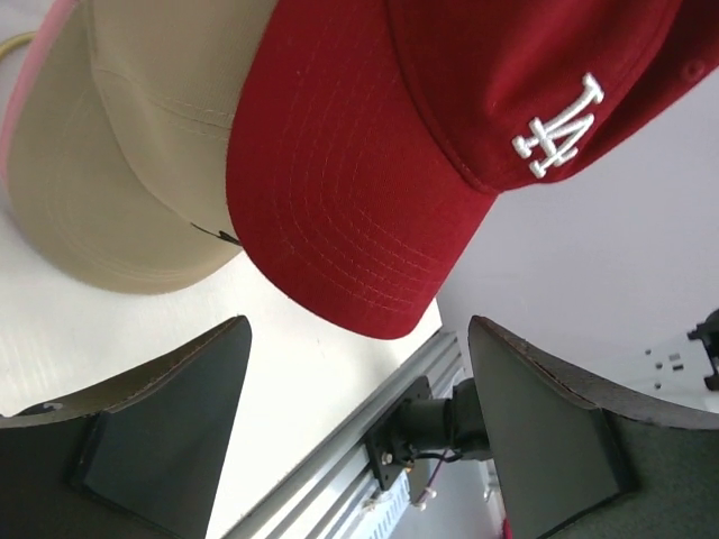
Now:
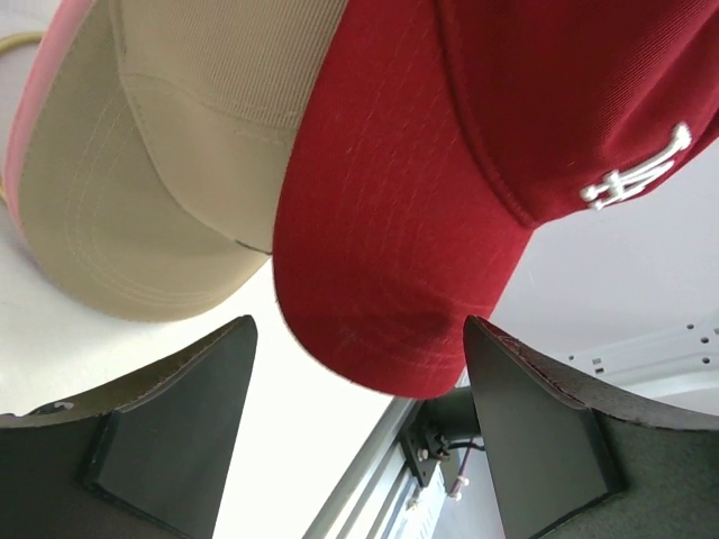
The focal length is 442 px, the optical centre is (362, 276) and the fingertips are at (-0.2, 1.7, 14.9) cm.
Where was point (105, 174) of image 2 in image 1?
[80, 154]
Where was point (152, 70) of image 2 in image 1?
[114, 67]
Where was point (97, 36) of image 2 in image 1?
[74, 37]
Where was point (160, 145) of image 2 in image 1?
[123, 131]
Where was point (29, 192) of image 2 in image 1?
[13, 165]
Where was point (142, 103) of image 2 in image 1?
[109, 95]
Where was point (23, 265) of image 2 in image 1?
[7, 226]
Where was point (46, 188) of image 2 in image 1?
[27, 163]
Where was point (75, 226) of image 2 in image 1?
[54, 198]
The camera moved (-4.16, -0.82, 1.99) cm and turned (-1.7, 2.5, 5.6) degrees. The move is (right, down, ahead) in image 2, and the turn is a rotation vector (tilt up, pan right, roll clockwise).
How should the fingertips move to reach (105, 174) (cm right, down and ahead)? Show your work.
In image 1: (80, 154)
Lens distortion: small
Without the rotation = (80, 154) rotated by (1.7, -2.5, -5.6) degrees = (38, 166)
Parallax in x = 38 - 105 = -67 px
Pixels from centre = 38 - 362 = -324 px
Depth = (focal length * move right - pixels from centre * move ahead) / parallax = (442 * (-4.16) - (-324) * 1.99) / (-67) = (-1838.72 - (-644.76)) / (-67) = -1193.96 / (-67) = 17.8 cm
Right of the camera: about -10.5 cm
Down from the camera: about -4.2 cm
Offset = (right, down, depth) - fingertips = (-10.5, -4.2, 17.8) - (-0.2, 1.7, 14.9) = (-10.3, -5.9, 2.9) cm
Would closing now pinch that exact spot? no
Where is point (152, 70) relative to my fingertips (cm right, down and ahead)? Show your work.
In image 1: (114, 67)
Lens distortion: small
Without the rotation = (114, 67) rotated by (1.7, -2.5, -5.6) degrees = (63, 72)
Parallax in x = 63 - 152 = -89 px
Pixels from centre = 63 - 362 = -299 px
Depth = (focal length * move right - pixels from centre * move ahead) / parallax = (442 * (-4.16) - (-299) * 1.99) / (-89) = (-1838.72 - (-595.01)) / (-89) = -1243.71 / (-89) = 14.0 cm
Right of the camera: about -6.7 cm
Down from the camera: about -6.6 cm
Offset = (right, down, depth) - fingertips = (-6.7, -6.6, 14.0) - (-0.2, 1.7, 14.9) = (-6.5, -8.3, -0.9) cm
Would closing now pinch that exact spot? no
